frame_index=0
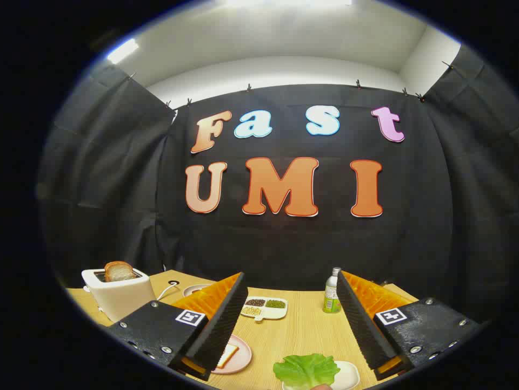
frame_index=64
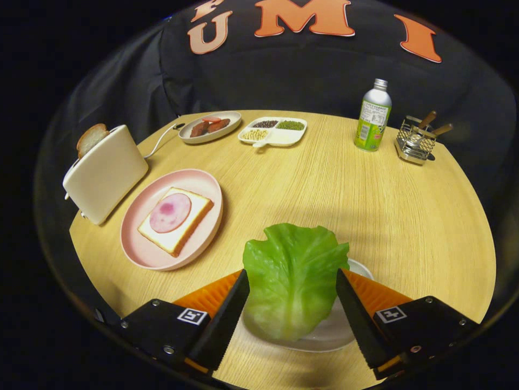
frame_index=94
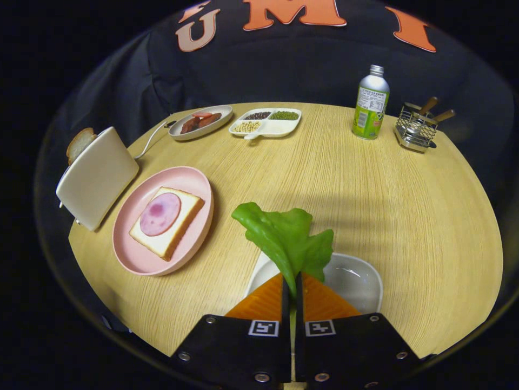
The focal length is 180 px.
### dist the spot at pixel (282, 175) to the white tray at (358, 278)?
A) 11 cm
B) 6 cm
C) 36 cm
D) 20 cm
D

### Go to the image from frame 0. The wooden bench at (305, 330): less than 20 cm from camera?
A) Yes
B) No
B

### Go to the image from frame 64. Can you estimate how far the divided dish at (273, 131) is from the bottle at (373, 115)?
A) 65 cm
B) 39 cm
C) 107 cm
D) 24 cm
D

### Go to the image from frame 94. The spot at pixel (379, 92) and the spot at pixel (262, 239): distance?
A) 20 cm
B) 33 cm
B

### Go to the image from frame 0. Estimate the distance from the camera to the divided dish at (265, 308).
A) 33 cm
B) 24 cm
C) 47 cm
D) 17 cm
C

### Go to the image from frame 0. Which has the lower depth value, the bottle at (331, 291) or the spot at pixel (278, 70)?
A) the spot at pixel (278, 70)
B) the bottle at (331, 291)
B

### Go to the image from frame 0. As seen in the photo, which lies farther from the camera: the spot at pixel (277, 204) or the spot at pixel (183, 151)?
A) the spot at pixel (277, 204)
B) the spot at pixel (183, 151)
B

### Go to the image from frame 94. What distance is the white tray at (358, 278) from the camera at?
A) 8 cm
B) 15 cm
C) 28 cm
B

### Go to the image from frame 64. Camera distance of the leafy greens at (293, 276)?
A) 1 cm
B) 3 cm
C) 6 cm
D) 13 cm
D

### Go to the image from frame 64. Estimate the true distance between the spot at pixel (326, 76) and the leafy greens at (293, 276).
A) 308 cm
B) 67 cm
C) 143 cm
B

